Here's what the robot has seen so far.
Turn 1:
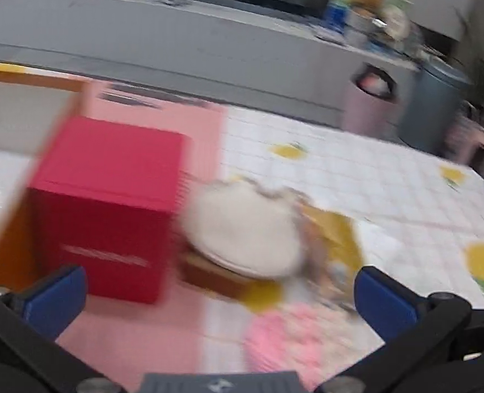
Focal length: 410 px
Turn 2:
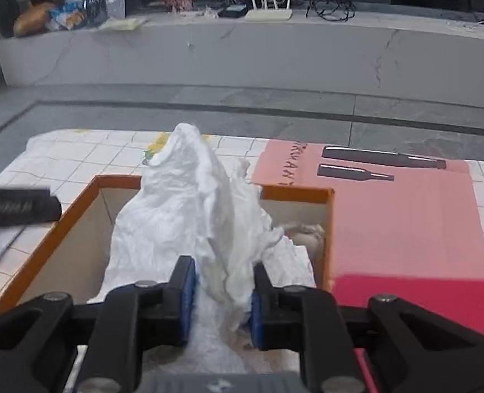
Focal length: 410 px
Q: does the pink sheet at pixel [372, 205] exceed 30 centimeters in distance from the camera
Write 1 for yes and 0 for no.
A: 1
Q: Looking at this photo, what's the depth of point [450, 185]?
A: Somewhere near 48.8 centimeters.
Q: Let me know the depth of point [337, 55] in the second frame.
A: Around 157.5 centimeters.
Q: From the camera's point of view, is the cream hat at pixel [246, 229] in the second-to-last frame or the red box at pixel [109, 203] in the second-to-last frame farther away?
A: The cream hat.
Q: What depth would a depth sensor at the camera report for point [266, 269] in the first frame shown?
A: Roughly 38.0 centimeters.
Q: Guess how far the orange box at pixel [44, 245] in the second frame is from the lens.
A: I'd estimate 29.4 centimeters.
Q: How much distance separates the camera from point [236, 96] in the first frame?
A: Approximately 175.9 centimeters.
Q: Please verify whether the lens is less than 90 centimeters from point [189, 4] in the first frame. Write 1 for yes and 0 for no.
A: 0
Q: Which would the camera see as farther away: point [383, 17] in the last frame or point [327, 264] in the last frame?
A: It would be point [383, 17] in the last frame.
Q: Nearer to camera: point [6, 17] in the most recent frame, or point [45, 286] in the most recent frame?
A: That would be point [45, 286] in the most recent frame.
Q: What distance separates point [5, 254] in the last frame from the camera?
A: 44.8 centimeters from the camera.
